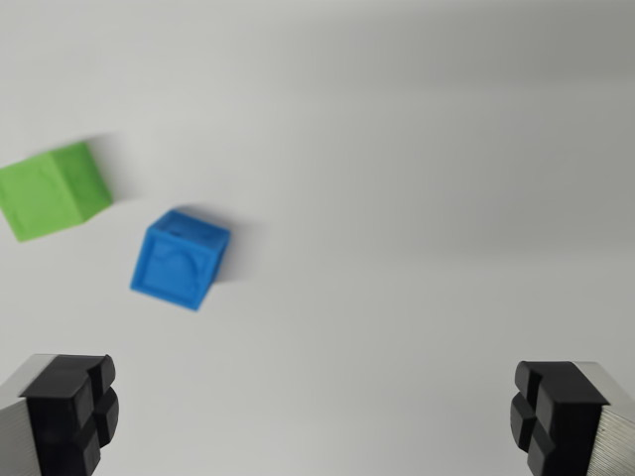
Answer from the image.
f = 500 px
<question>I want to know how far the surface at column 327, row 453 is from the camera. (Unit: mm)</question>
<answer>495 millimetres.</answer>
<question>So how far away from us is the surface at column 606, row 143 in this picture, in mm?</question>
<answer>398 millimetres.</answer>
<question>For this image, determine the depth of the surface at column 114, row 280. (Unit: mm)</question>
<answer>441 millimetres.</answer>
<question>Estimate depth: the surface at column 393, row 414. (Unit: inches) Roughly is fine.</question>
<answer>19 inches.</answer>
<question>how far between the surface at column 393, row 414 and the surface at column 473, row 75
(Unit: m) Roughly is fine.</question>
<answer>0.31 metres.</answer>
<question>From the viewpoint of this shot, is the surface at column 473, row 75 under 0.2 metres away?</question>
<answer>No.</answer>
